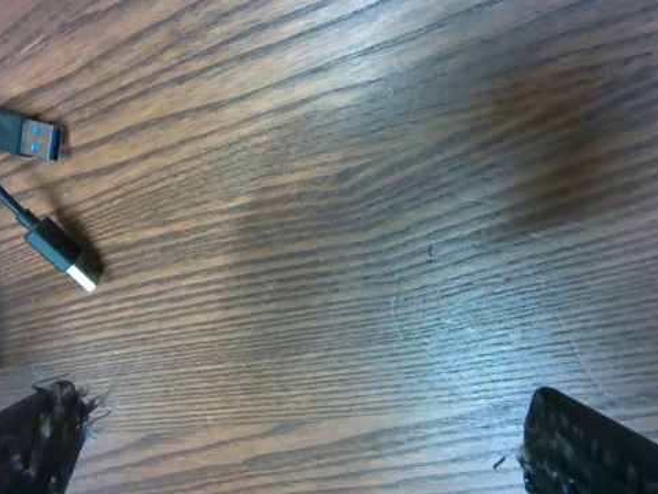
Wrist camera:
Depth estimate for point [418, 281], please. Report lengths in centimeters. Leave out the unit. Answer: 14.0
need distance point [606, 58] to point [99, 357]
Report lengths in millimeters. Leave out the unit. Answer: 214
